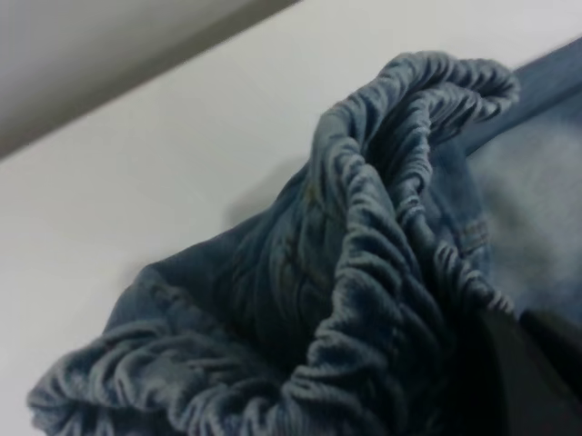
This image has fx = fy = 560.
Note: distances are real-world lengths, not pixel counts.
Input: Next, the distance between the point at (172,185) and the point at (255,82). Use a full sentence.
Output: The segment joining the point at (172,185) and the point at (255,82) has a length of 112 millimeters.
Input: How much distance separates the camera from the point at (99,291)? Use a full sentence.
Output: The picture puts the point at (99,291) at a depth of 398 millimeters.
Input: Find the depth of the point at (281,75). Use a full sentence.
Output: The point at (281,75) appears at a camera distance of 463 millimeters.
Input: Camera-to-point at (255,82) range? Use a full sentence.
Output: Looking through the camera, the point at (255,82) is about 460 millimeters away.
